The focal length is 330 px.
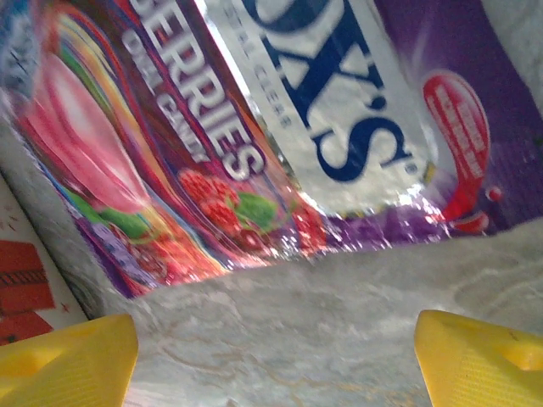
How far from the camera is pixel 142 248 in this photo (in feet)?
0.419

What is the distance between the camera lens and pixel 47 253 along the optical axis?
0.745 ft

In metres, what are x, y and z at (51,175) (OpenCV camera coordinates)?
(-0.082, -0.010, 0.121)

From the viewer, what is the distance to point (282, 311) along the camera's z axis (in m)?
0.137

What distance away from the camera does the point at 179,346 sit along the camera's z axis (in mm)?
184

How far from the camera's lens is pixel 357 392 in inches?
5.15

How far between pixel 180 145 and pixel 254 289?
76 millimetres

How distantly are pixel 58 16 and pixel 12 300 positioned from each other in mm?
165

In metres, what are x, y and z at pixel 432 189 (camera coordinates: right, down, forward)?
(0.038, -0.003, 0.078)

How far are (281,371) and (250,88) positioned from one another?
4.98 inches

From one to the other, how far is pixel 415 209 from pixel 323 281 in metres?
0.052

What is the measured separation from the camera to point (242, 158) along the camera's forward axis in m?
0.085

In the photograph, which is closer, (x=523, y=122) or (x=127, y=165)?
(x=523, y=122)

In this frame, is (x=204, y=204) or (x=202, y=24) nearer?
(x=202, y=24)

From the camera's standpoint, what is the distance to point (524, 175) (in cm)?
7.6

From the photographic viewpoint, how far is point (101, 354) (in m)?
0.077

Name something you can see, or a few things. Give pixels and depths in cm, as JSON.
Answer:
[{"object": "bag", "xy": [22, 287], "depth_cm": 19.0}, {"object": "packet", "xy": [254, 127], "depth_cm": 8.0}]

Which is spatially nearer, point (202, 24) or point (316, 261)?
point (202, 24)
